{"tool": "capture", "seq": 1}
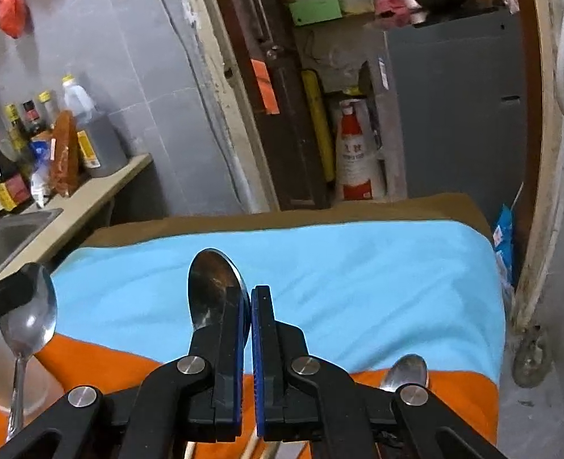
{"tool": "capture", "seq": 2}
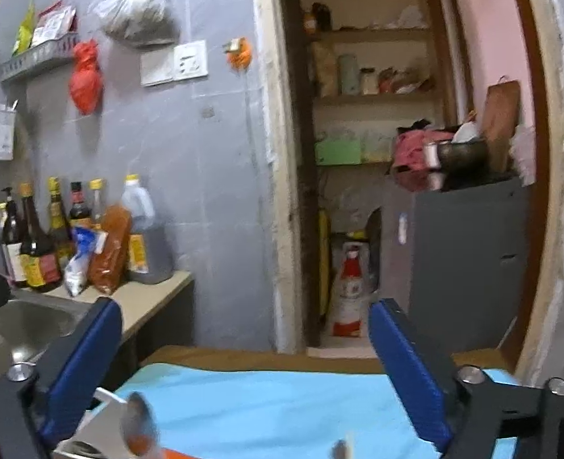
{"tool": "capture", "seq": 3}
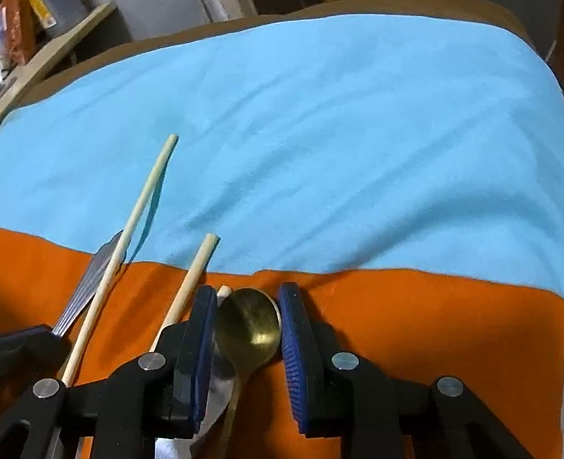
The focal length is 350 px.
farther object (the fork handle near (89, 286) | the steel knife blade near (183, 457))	the fork handle
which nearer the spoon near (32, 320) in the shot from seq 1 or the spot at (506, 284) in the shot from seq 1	the spoon near (32, 320) in the shot from seq 1
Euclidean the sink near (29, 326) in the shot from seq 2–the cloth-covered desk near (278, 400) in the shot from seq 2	0.656 metres
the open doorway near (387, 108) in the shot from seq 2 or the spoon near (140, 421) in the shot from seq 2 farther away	the open doorway
